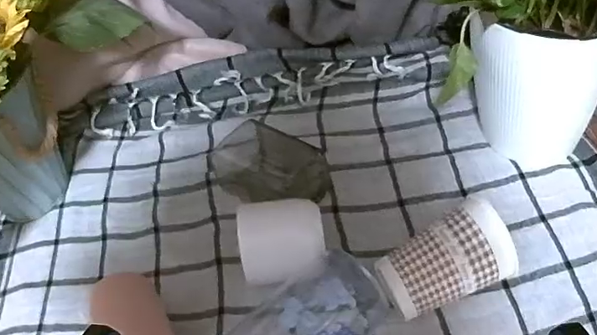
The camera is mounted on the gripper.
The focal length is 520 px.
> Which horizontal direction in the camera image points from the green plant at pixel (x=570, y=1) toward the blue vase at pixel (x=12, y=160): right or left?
Left.
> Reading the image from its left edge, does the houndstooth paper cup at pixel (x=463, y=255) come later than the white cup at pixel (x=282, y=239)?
Yes.
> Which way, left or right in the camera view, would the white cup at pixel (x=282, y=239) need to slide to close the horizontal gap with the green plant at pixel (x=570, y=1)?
Right.
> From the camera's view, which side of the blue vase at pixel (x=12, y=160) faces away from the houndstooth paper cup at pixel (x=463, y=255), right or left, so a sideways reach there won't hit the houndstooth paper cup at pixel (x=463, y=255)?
Left.
